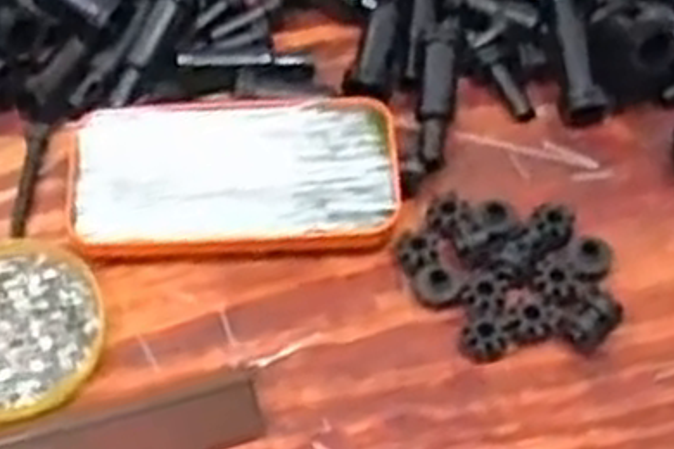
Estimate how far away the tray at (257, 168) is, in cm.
57.8
